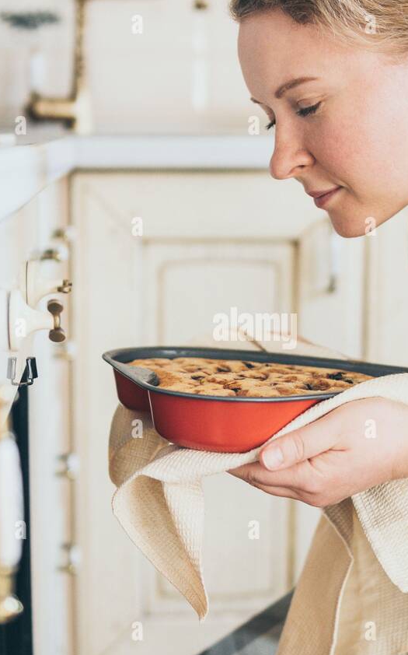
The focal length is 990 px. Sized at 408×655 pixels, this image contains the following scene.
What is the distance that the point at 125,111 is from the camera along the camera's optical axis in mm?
1804

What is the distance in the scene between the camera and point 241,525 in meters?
1.46

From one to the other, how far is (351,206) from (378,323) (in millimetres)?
631

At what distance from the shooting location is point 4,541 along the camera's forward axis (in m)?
0.48

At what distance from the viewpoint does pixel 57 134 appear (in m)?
1.27

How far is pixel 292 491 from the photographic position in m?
0.64

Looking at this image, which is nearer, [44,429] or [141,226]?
[44,429]

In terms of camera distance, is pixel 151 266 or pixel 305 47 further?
pixel 151 266

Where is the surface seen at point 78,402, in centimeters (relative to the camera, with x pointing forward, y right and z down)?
(142, -18, 11)

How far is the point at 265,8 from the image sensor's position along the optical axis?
0.75 metres

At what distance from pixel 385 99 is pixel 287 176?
9 cm

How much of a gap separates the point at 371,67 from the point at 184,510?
14.0 inches

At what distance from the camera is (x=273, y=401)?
60 cm

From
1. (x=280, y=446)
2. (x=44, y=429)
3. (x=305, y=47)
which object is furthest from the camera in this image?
(x=44, y=429)

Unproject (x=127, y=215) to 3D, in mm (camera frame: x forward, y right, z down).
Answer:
(1379, -105, -153)

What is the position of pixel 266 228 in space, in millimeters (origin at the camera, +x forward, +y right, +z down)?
(1396, 87, -139)

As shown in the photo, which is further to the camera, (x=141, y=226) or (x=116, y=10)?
(x=116, y=10)

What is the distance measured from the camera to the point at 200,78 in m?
1.80

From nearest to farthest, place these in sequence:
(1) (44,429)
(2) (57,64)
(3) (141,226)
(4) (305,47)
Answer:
1. (4) (305,47)
2. (1) (44,429)
3. (3) (141,226)
4. (2) (57,64)

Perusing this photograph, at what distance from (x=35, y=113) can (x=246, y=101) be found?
1.29 feet

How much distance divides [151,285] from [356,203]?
633 millimetres

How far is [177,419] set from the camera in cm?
62

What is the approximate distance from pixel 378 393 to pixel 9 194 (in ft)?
0.88
